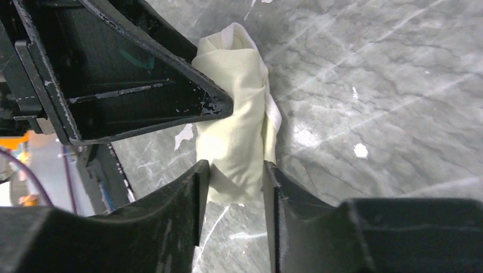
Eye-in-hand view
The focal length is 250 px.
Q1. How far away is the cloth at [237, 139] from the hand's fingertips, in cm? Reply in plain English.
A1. About 1.8 centimetres.

